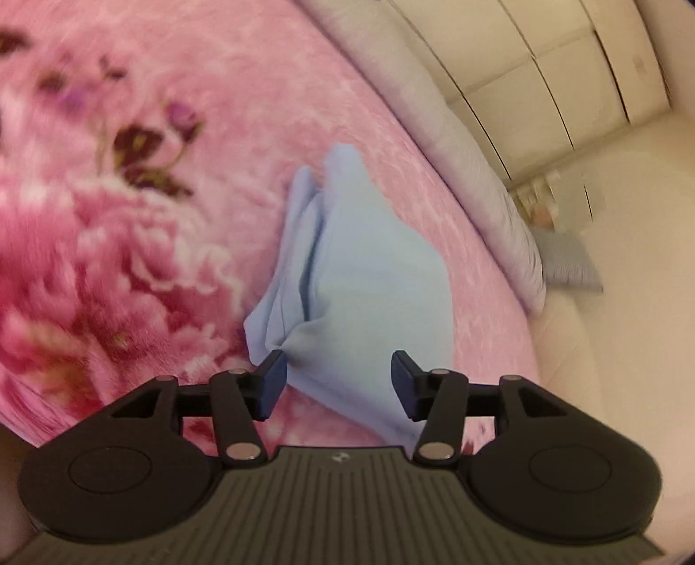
(1) I need to know which of pixel (145, 120) and pixel (120, 471) is farther from the camera.
Solution: Pixel (145, 120)
(2) How far apart are pixel (539, 110) and pixel (509, 178) in real space, point to point?
Solution: 587 mm
(3) Between pixel (202, 37) and pixel (450, 147), what's the distance?
Solution: 787 mm
(4) What's the z-distance of pixel (509, 178) from the camera?
Solution: 2177 mm
(5) What's the distance between pixel (511, 179) and pixel (145, 120)?
Solution: 2507 mm
(6) farther from camera: pixel (450, 147) or pixel (511, 179)?
Solution: Pixel (511, 179)
(7) Camera-wise, pixel (539, 110) or pixel (202, 37), which is closer?
Solution: Pixel (202, 37)
